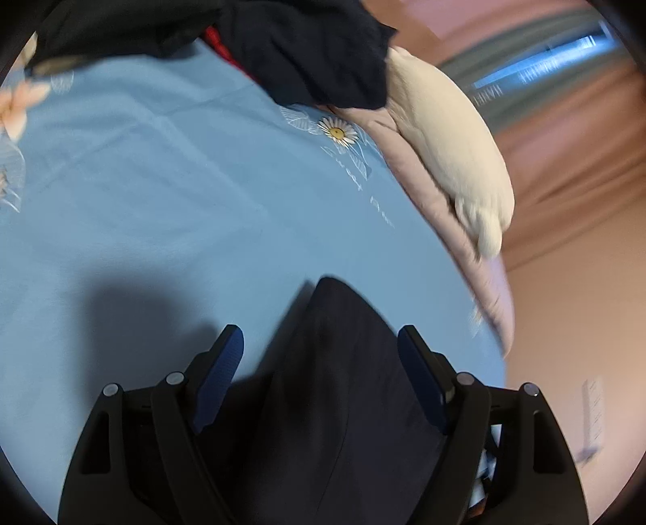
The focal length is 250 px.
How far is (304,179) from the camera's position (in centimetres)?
26.0

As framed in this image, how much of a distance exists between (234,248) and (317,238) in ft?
0.30

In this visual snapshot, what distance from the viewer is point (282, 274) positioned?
0.20 metres

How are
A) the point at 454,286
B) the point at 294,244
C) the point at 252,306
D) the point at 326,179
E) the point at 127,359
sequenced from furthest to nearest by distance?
the point at 454,286 → the point at 326,179 → the point at 294,244 → the point at 252,306 → the point at 127,359

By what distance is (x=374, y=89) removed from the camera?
0.27m

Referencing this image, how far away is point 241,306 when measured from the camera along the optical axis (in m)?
0.17

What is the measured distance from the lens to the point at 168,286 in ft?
0.45

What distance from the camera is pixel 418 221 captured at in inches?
18.24

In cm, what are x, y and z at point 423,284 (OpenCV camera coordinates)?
(16.5, 3.2, 37.5)

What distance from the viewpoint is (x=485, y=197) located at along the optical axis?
444 mm

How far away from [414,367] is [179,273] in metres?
0.15

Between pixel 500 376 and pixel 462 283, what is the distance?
15.27 inches

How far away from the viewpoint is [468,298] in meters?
0.56

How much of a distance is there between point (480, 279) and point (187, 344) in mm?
674

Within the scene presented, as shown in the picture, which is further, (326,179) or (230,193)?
(326,179)

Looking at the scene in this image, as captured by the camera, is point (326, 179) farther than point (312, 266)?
Yes

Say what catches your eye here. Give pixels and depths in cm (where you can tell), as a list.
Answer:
- light blue bedsheet [161,202]: 14.6 cm
- dark navy garment [343,395]
- cream pillow [452,153]: 40.7 cm

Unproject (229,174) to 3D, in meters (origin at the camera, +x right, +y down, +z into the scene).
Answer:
(-0.078, -0.078, 0.193)
